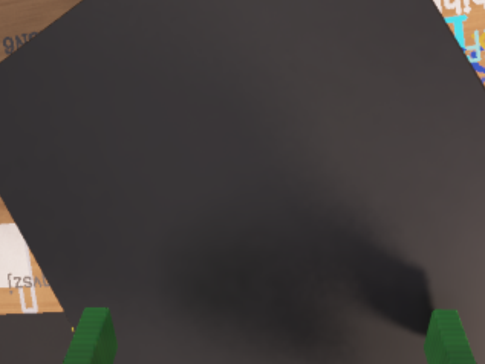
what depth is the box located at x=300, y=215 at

Roughly 16.0 centimeters.

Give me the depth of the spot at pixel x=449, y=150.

Roughly 14.4 centimeters.

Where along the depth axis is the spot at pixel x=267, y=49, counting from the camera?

Approximately 15.6 centimeters.

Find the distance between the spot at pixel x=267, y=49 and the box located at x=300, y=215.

About 5.1 centimeters.

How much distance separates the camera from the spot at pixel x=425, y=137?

Its depth is about 14.5 centimeters.

